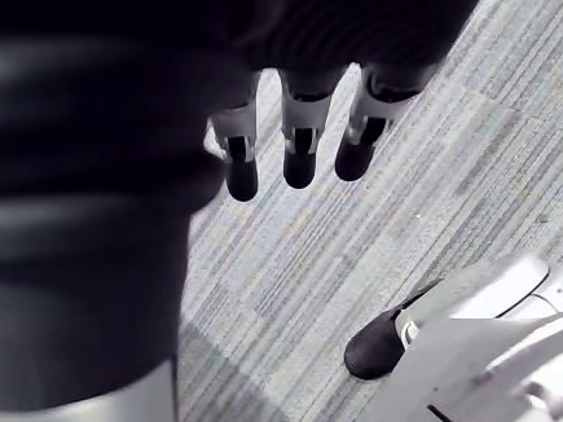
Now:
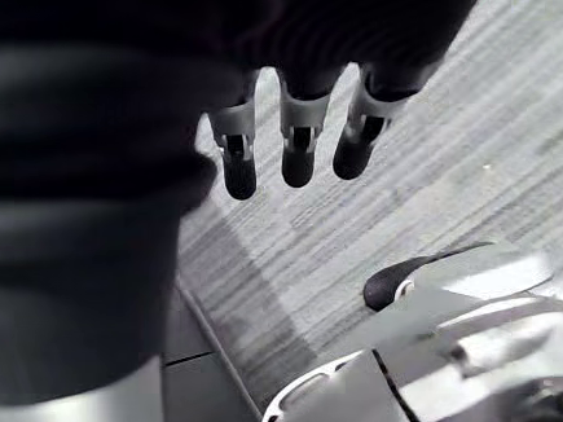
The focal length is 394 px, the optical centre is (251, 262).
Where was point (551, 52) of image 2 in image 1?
[438, 109]
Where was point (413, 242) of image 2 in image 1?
[376, 300]
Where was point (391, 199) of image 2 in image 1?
[343, 265]
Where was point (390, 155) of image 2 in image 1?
[331, 226]
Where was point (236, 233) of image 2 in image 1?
[205, 334]
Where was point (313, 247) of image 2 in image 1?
[284, 329]
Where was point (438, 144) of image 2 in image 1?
[369, 206]
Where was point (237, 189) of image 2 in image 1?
on the gripper
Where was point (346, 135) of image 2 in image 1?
on the gripper
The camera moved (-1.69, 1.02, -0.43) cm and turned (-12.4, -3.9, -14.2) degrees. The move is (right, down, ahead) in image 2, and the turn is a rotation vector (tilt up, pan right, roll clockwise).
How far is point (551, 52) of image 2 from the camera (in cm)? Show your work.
In image 1: (438, 109)
Lens distortion: small
Corrected for the turn = (438, 109) rotated by (12.4, 3.9, 14.2) degrees = (543, 57)
Disparity in x = 543 - 551 = -8 px, too small to triangulate
Depth by eye ≈ 53.3 cm
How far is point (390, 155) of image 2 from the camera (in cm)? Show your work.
In image 1: (331, 226)
Lens distortion: small
Corrected for the turn = (331, 226) rotated by (12.4, 3.9, 14.2) degrees = (381, 162)
Disparity in x = 381 - 390 = -9 px, too small to triangulate
Depth by eye ≈ 60.9 cm
